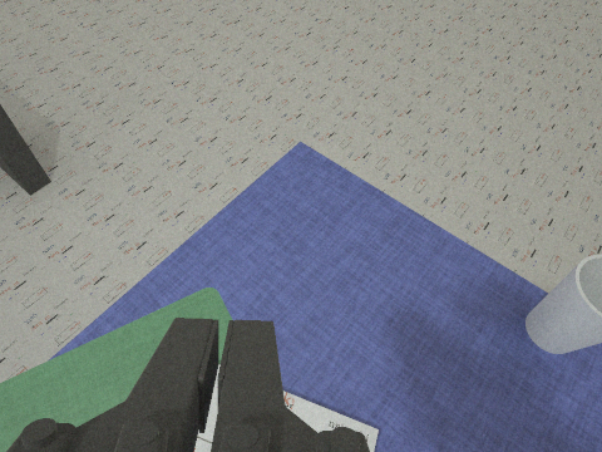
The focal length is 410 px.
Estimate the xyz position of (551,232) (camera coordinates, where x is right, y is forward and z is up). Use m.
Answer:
(0.836, 1.438, -0.023)

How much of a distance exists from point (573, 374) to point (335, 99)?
1.496 metres

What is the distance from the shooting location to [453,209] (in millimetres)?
1461

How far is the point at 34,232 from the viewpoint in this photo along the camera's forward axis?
1268 millimetres

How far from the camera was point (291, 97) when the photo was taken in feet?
5.656

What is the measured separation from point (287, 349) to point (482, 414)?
0.589 feet

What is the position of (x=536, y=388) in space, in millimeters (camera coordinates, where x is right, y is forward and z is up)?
(214, 391, -149)

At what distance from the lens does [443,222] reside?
1424 millimetres

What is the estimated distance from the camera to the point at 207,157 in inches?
59.16

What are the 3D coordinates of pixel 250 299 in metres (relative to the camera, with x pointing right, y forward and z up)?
(-0.052, 0.414, -0.074)

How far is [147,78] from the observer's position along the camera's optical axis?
1.724 metres

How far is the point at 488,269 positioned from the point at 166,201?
1.143 meters

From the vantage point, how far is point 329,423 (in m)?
0.346

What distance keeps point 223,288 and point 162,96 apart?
1476mm

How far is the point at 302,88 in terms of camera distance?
176.1 centimetres

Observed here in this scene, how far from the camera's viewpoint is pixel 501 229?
1429 mm
